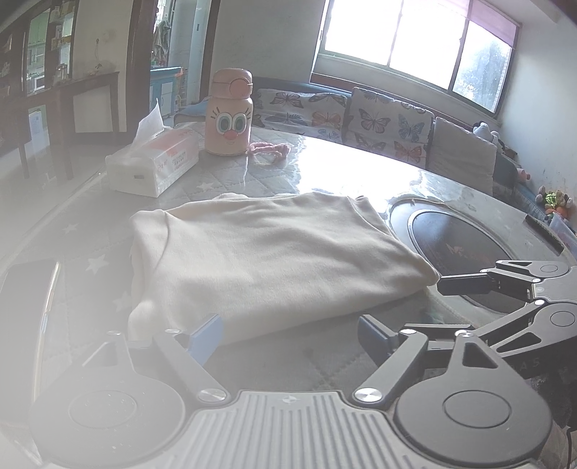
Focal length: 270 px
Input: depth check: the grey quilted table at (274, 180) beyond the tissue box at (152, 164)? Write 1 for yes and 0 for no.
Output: 1
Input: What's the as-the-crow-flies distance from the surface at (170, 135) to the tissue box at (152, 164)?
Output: 7.9 centimeters.
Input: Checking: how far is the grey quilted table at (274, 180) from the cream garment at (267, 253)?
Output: 19.3 centimeters.
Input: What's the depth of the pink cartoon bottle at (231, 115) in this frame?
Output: 38.8 centimeters.
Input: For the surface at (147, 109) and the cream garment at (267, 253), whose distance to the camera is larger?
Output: The surface at (147, 109).
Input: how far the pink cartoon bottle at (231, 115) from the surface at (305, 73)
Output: 173.5 centimeters.
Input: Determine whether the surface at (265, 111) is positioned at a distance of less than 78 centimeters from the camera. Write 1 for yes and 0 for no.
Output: 0
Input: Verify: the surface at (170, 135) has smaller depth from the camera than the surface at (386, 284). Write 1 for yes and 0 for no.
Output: 0
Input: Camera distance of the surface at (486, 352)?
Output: 7.1 centimeters.
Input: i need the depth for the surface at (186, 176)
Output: 36.2 centimeters.
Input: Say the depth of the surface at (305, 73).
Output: 168.9 centimeters.
